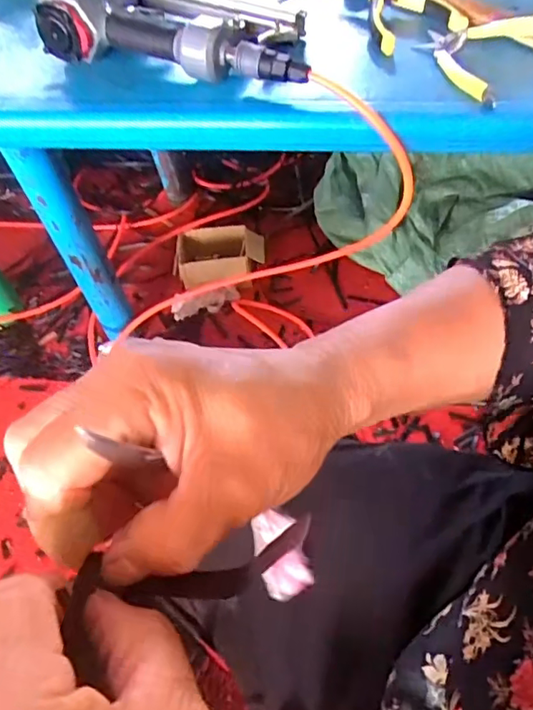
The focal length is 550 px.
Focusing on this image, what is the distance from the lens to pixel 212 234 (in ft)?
3.633

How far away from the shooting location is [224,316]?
1.053 meters

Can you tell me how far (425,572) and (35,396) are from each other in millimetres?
804

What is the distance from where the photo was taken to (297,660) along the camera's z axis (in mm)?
317

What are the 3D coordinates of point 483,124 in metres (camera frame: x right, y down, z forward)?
(0.201, -0.213, 0.512)

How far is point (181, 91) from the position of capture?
1.909 ft

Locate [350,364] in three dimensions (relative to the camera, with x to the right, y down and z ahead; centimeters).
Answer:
(3.0, 0.4, 19.6)

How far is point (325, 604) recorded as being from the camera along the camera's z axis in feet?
1.079

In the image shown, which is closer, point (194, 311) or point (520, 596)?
point (520, 596)

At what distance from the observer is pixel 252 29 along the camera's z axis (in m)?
0.616

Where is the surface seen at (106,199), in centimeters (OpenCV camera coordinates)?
(-39.6, -38.6, 139.1)

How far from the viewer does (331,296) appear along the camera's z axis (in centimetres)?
107.2

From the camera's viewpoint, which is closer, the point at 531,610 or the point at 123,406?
the point at 123,406

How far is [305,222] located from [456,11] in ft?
2.098

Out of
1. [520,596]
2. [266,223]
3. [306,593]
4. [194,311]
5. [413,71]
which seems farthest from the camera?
[266,223]

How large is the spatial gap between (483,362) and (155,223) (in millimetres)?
1130

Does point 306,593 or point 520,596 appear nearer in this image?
point 520,596

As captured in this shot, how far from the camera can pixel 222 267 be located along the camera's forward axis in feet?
3.511

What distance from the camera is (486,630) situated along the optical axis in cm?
24.4

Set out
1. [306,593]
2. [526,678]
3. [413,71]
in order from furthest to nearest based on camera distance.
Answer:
1. [413,71]
2. [306,593]
3. [526,678]

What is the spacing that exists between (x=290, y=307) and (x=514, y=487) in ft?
2.511

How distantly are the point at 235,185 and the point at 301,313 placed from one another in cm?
40.3

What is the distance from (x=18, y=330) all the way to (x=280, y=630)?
3.079 ft
